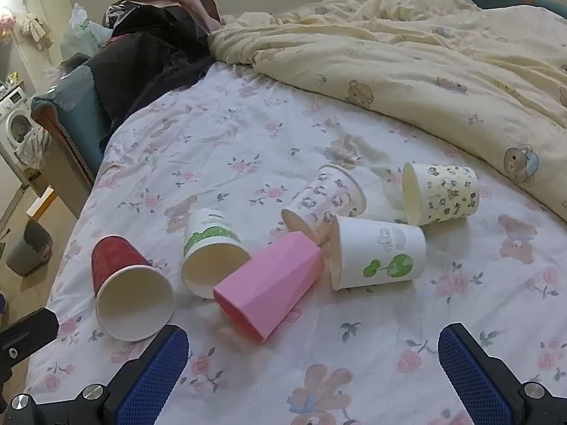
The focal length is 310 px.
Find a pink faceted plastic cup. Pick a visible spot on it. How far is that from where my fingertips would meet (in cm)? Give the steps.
Where the fingertips would meet: at (315, 324), depth ≈ 12.9 cm
Pink faceted plastic cup: at (271, 288), depth ≈ 24.9 cm
Ahead = object depth - fingertip depth = 24.9 - 12.9 = 12.0 cm
Right of the fingertips ≈ -3.5 cm
Down from the fingertips ≈ 0.3 cm
Total distance = √(ahead² + right² + down²) = √(12.0² + (-3.5)² + 0.3²) = 12.5 cm
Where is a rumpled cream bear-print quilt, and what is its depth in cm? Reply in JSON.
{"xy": [524, 84], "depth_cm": 40.2}
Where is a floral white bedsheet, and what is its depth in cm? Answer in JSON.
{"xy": [375, 406], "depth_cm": 21.6}
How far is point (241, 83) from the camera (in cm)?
66.7
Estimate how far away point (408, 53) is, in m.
0.481
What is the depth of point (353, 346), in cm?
25.8
